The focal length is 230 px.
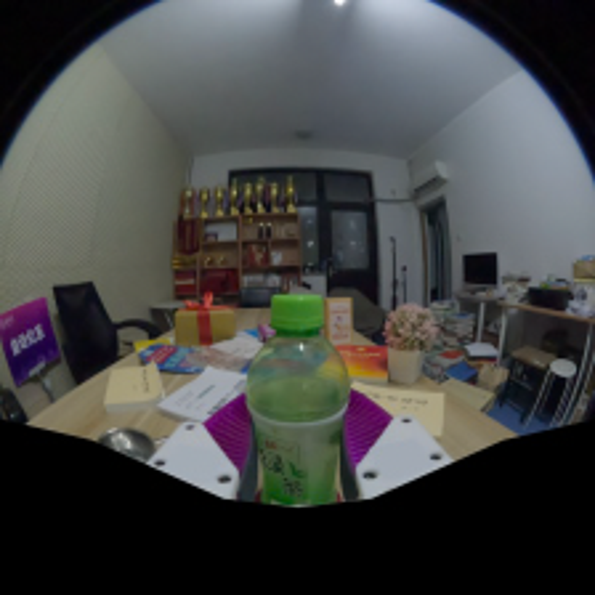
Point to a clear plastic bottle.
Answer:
(298, 405)

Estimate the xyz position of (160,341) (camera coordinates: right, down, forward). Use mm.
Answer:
(-471, 154, 680)

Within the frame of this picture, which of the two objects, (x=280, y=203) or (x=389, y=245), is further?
(x=389, y=245)

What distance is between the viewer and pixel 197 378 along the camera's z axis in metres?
0.43

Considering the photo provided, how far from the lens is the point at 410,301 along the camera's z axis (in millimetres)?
3673

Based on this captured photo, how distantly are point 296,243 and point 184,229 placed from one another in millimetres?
1610

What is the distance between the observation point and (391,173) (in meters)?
3.42

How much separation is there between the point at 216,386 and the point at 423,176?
11.839 feet

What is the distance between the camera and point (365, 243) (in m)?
3.54

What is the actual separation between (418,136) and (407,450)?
3.85 m

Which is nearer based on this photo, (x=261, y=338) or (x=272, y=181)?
(x=261, y=338)

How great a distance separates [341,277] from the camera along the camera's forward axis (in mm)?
3555

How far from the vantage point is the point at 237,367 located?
510mm

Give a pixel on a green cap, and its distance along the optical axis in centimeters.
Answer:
(301,314), 10.0 centimeters

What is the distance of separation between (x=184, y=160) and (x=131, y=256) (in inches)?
77.33

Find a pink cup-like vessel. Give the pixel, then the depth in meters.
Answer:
(405, 362), 0.411 meters

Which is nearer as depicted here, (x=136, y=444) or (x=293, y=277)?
(x=136, y=444)

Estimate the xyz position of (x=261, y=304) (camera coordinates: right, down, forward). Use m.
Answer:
(-0.381, 0.081, 2.351)

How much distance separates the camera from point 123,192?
156.0 cm

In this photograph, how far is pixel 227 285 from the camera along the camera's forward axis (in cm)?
303.3
